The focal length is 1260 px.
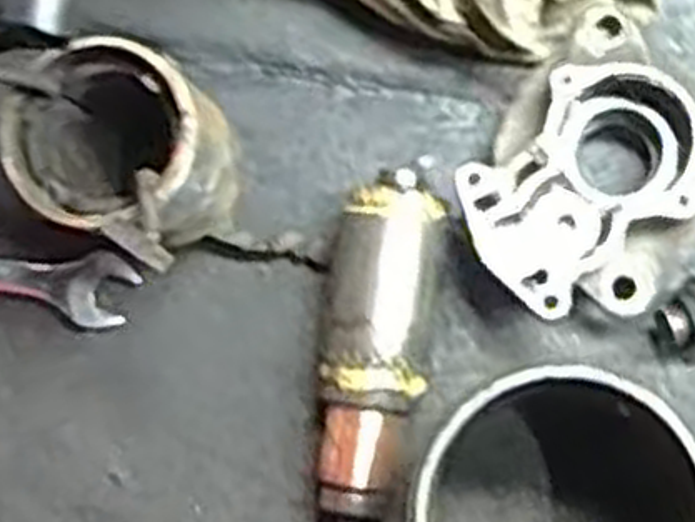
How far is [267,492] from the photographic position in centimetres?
58.4

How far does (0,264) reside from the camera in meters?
0.608

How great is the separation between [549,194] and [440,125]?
0.264ft

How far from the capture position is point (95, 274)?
60.3 centimetres

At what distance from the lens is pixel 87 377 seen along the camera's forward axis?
1.967 ft

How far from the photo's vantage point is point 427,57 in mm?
603

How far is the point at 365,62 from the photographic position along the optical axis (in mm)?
606

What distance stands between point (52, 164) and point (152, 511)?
0.556ft

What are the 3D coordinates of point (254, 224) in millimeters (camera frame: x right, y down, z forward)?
(-43, -17, 589)

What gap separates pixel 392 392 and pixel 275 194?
0.380 feet

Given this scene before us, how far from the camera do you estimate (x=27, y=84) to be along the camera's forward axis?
0.499 m

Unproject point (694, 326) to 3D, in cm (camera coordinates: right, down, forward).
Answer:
(15.3, 2.9, 54.8)

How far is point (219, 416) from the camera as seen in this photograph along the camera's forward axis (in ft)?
1.940

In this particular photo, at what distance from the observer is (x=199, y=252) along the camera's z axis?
60.4 centimetres

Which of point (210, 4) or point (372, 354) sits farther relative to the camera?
point (210, 4)

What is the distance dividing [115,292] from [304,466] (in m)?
0.121

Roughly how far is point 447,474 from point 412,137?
159 mm

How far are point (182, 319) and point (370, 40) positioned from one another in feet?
0.524

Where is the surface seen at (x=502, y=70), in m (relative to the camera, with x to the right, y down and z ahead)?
(0.074, -0.091, 0.593)
